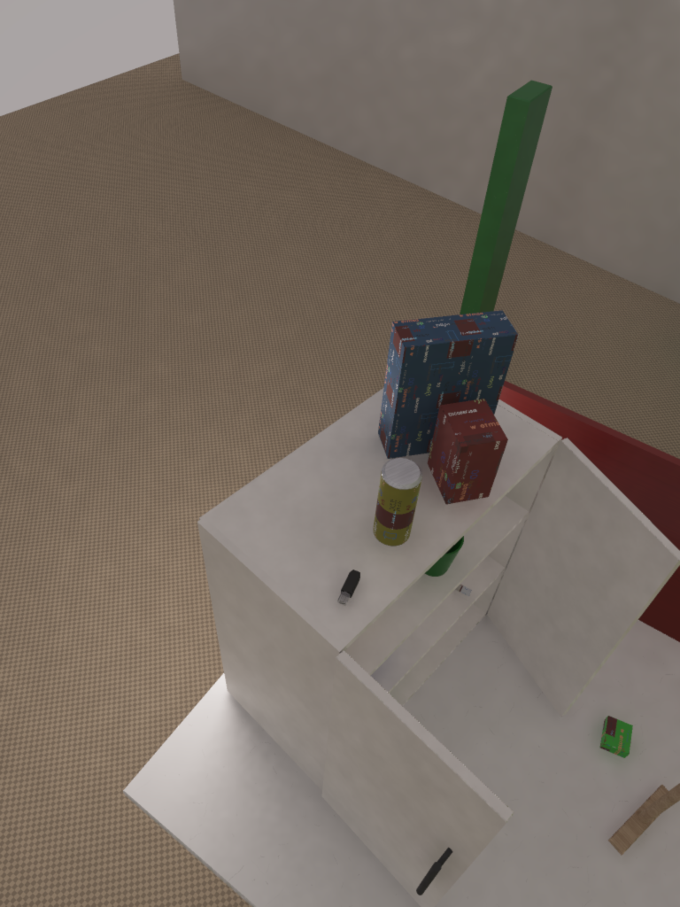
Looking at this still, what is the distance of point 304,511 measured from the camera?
97.9 cm

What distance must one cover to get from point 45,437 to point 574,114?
2.973 m

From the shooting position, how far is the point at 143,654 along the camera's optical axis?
6.920ft

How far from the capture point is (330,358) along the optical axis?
3.120 m

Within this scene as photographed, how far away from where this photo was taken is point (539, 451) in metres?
1.085

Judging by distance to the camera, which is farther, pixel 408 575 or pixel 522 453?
pixel 522 453

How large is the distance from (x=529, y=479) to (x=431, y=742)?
0.563 m

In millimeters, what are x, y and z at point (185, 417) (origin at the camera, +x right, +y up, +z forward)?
(-644, 149, 2815)

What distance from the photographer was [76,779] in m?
1.857

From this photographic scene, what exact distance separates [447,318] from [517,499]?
44.5 centimetres

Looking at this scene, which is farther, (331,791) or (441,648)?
(441,648)

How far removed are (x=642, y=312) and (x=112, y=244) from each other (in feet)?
9.316

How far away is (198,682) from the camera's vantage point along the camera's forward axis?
2057 mm

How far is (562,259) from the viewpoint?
380.0 cm

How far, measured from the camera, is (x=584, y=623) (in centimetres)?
120.3

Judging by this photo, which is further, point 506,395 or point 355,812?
point 506,395

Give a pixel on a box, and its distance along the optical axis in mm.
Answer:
(616, 736), 1335 mm

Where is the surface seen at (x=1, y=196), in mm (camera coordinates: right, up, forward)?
(-1989, 1511, 3966)
